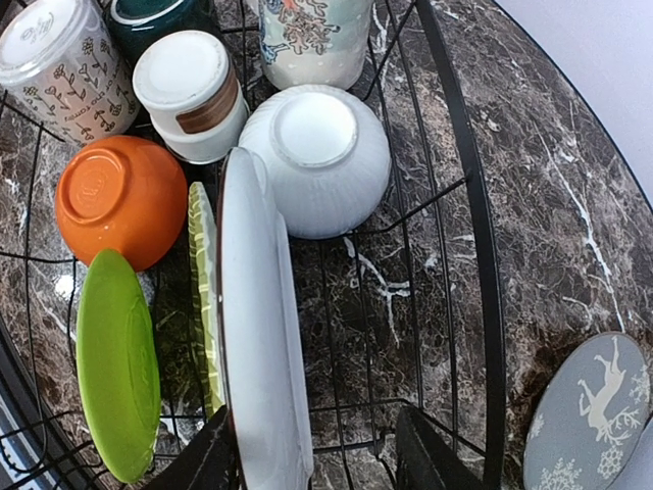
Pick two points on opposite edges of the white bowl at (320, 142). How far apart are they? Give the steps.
Physical size ≈ 10.7 cm
Edge pixels: (284, 90), (361, 223)
Size in the image = √((361 - 284)² + (223 - 90)²) = 154 px
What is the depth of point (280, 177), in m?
0.212
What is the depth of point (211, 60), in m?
0.191
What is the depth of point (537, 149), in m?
0.319
